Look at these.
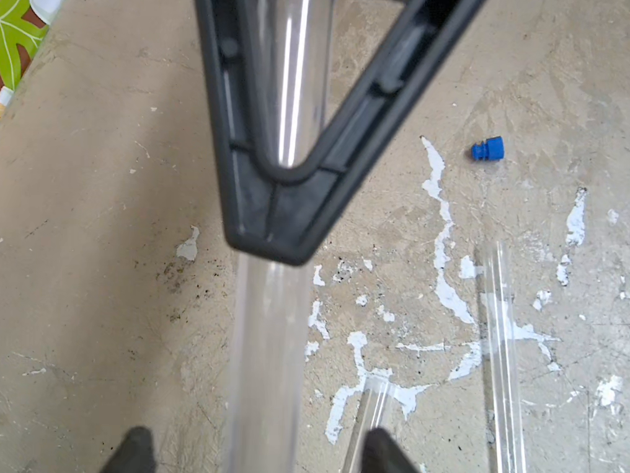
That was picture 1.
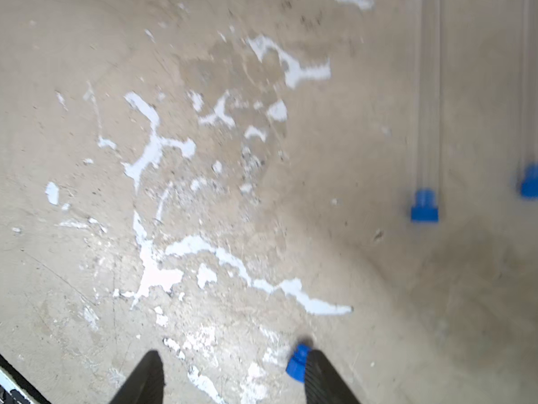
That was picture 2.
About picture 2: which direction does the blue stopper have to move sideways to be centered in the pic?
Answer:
Left
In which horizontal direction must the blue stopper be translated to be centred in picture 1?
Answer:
Left
